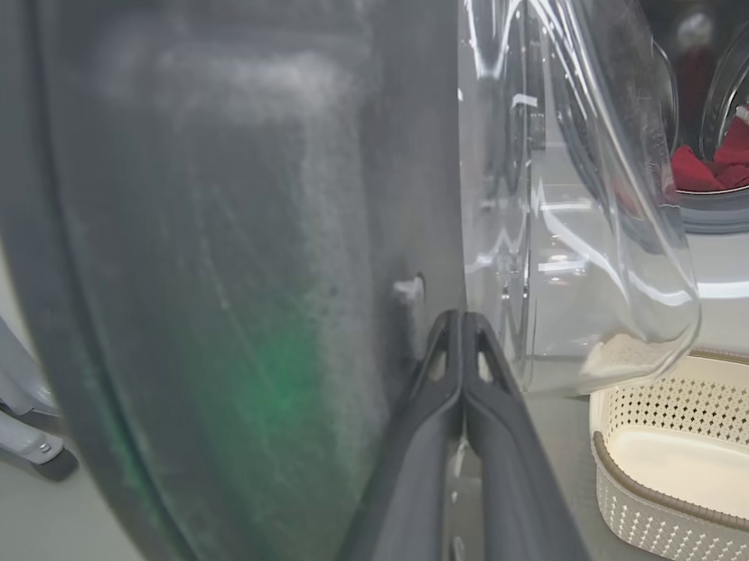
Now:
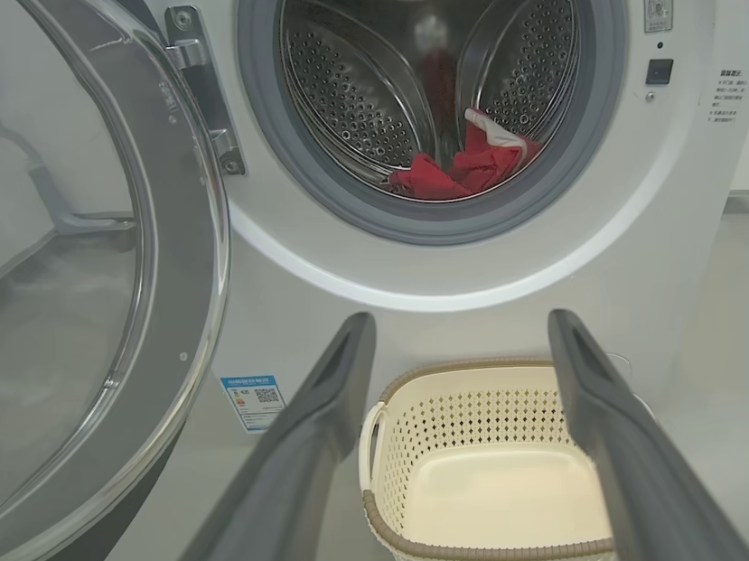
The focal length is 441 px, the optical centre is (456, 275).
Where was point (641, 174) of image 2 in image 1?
out of view
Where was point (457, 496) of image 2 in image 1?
[655, 470]
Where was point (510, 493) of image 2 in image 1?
[709, 483]
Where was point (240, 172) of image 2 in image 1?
[532, 145]
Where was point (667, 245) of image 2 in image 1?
out of view
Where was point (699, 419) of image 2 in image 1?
out of view
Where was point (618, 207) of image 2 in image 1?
out of view
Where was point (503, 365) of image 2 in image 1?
[725, 359]
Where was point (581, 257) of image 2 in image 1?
out of view
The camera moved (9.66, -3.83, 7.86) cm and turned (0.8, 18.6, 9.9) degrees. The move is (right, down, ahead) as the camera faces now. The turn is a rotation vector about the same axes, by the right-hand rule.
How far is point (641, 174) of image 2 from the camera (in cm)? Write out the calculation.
In image 1: out of view, so can't triangulate
Estimated depth ≈ 41.1 cm
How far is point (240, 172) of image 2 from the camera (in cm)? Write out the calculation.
In image 1: (532, 145)
Lens distortion: small
Without the rotation = (532, 145) rotated by (-0.8, -18.6, -9.9) degrees = (365, 152)
Disparity in x = 365 - 240 = 125 px
Pixels from centre = 365 - 456 = -91 px
Depth = (focal length · move right - pixels from centre · move ahead) / disparity = (441 · 9.66 - (-91) · 7.86) / 125 = (4260.06 - (-715.26)) / 125 = 4975.32 / 125 = 39.8 cm
